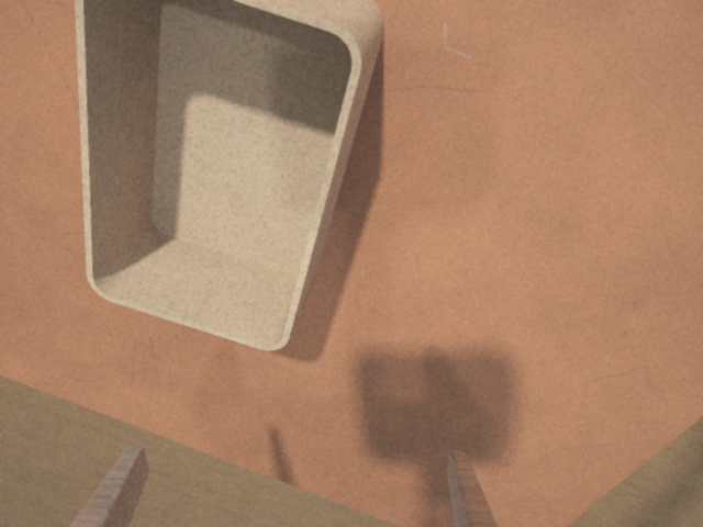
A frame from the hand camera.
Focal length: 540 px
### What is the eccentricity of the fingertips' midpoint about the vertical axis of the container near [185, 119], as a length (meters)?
0.06 m

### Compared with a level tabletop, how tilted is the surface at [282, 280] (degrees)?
90 degrees

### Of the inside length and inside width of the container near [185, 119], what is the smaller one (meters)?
0.06 m

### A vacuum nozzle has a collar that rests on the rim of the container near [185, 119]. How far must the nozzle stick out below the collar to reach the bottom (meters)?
0.04 m

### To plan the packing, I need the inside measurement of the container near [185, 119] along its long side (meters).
0.09 m

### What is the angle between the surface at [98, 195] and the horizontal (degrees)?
90 degrees

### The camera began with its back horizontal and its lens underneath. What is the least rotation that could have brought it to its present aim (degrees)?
35 degrees

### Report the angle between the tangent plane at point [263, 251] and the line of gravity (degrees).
90 degrees

